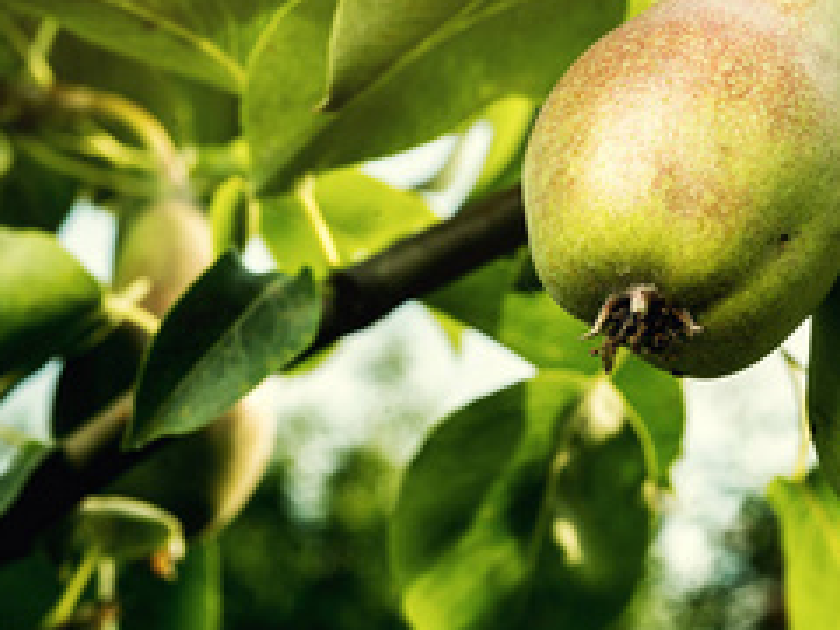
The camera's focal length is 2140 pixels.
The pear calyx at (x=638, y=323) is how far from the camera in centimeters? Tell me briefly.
Roughly 30 centimetres.
